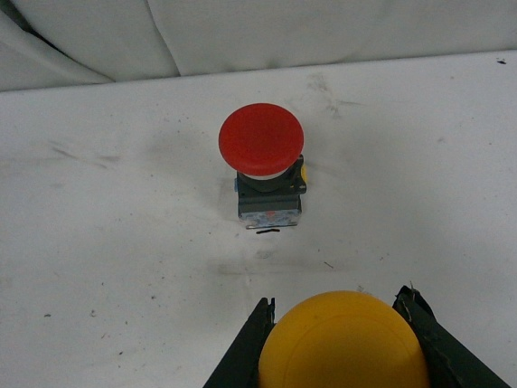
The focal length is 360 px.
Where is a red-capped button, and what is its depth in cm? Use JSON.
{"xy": [259, 135], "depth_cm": 15.5}
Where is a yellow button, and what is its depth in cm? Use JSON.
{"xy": [342, 364], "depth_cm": 7.0}
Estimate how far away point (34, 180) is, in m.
0.23
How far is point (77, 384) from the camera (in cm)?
18.8
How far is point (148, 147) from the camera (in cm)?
24.3
